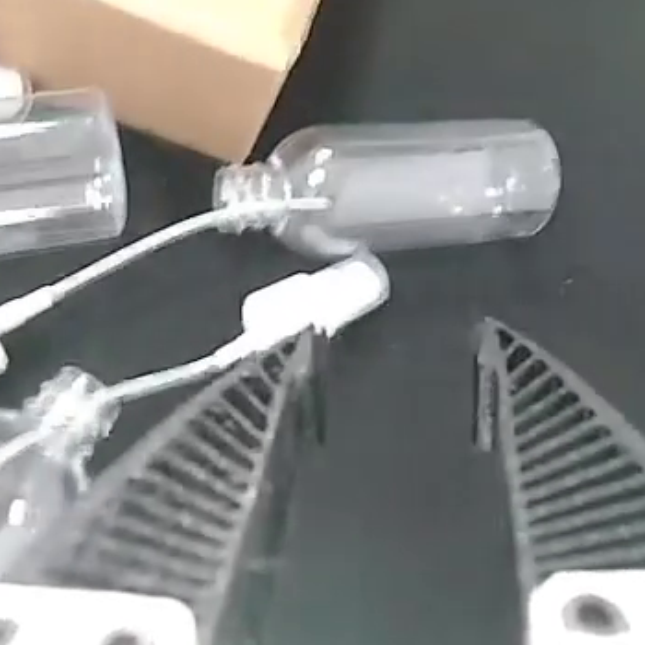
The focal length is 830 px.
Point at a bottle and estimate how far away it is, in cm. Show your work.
Pixel: (384, 188)
Edges: (214, 195), (558, 183)
Span in the image = √((558 - 214)² + (195 - 183)²) = 344 px
Real span ≈ 11.5 cm
Distance = focal length × real span / span in the image = 830 × 11.5 / 344 = 27.7 cm
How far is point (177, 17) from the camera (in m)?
0.229
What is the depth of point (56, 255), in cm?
23.8
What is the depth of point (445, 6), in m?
0.345
